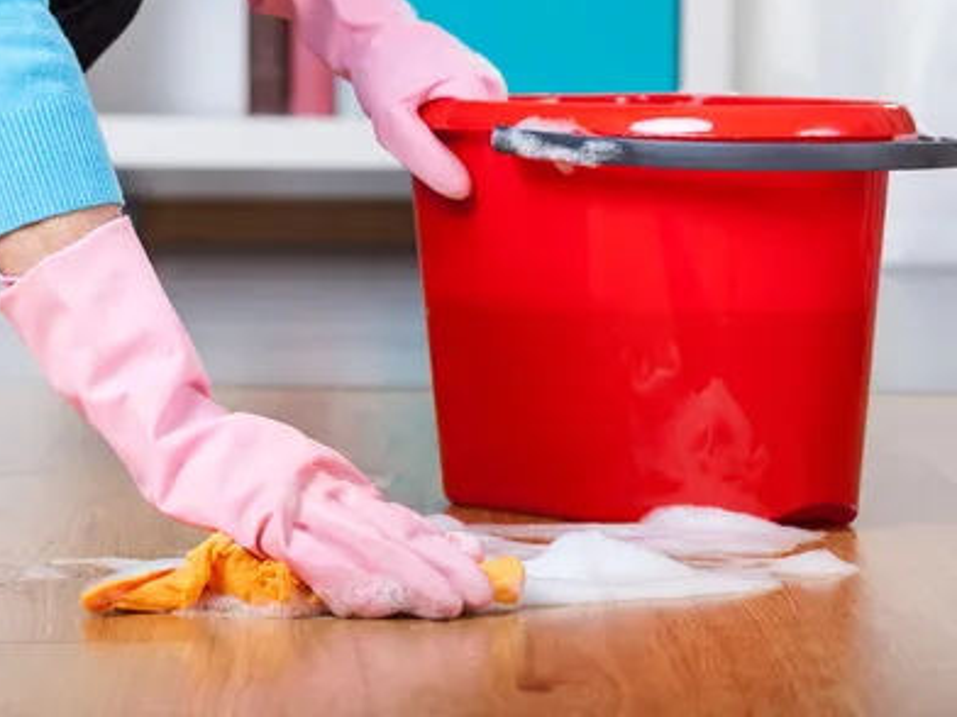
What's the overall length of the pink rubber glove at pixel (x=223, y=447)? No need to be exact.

around 0.3 metres

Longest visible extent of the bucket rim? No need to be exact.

around 0.3 metres

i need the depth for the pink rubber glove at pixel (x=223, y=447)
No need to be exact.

around 1.8 metres

